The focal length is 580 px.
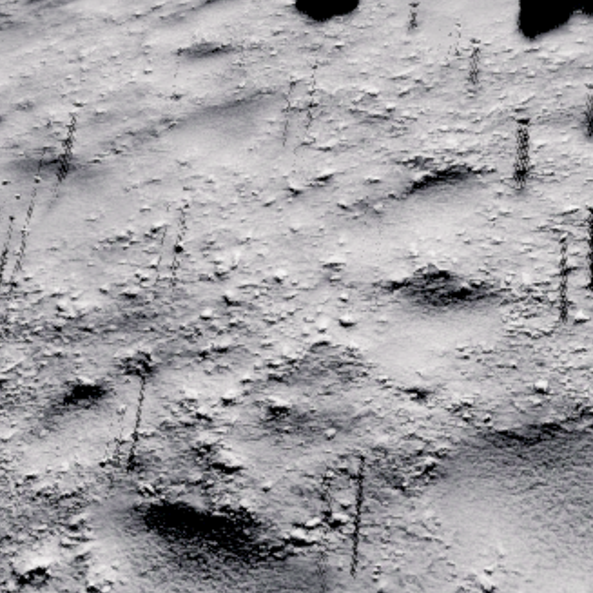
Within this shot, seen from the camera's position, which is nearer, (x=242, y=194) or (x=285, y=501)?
(x=285, y=501)

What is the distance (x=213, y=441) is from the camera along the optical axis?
3.25m

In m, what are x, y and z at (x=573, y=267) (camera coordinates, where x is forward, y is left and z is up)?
(3.47, -1.67, 0.15)

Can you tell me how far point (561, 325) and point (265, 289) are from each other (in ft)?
6.15

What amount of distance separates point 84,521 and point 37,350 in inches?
57.1

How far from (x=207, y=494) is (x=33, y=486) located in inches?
43.3

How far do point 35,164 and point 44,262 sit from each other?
1468 mm

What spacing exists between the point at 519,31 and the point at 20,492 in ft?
17.2

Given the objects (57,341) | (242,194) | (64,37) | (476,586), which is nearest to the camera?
(476,586)

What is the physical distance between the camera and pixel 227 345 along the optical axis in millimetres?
3720

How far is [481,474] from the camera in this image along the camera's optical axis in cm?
274

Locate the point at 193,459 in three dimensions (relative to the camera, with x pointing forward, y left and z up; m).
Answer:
(3.20, 0.58, -0.93)

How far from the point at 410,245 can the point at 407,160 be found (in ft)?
2.98

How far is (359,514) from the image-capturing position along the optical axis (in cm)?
275

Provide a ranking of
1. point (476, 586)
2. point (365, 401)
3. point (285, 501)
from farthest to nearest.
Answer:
point (365, 401) > point (285, 501) > point (476, 586)

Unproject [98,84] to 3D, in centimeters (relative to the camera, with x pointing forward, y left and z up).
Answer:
(654, 200, 209)

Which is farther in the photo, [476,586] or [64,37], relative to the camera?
[64,37]

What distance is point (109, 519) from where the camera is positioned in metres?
3.07

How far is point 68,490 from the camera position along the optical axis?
3.27m

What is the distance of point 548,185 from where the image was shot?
399 centimetres

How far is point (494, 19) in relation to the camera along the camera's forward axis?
5.50 metres

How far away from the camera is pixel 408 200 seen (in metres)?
4.23

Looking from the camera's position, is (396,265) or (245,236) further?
(245,236)
